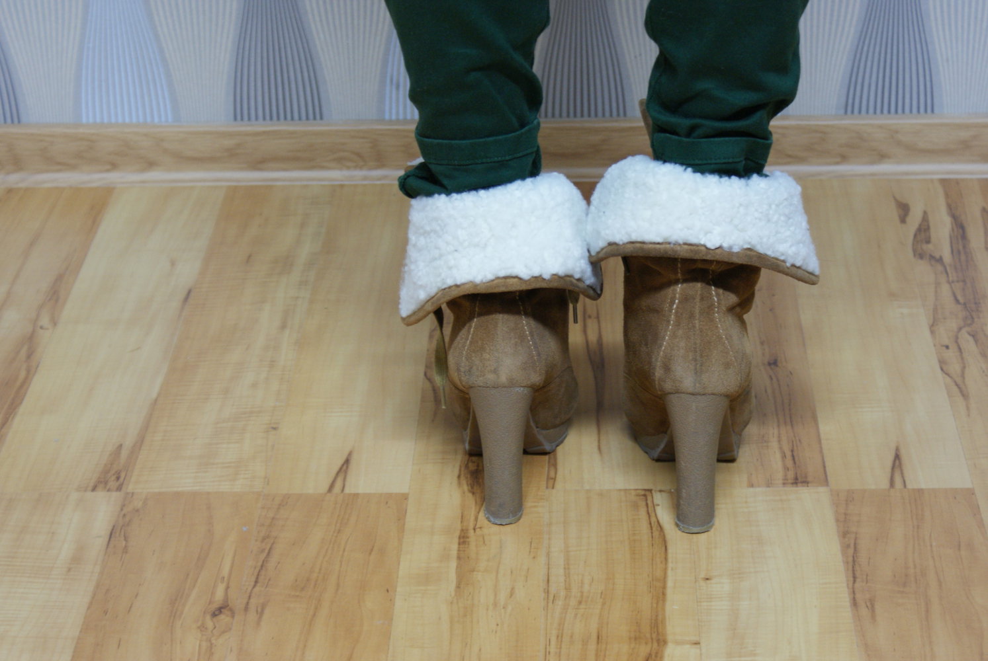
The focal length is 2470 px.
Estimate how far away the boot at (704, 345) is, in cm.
165.5
